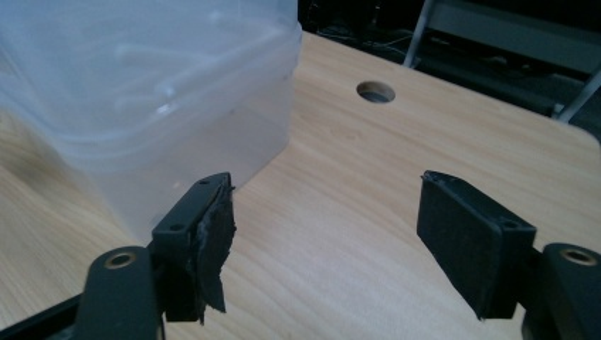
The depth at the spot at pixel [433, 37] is 72 in.
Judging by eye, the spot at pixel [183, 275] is 3 in from the camera.
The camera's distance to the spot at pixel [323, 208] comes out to 10 in.
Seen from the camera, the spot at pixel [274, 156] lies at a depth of 12 in.
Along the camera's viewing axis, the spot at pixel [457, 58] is 70 in out.
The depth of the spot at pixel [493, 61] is 70 in.
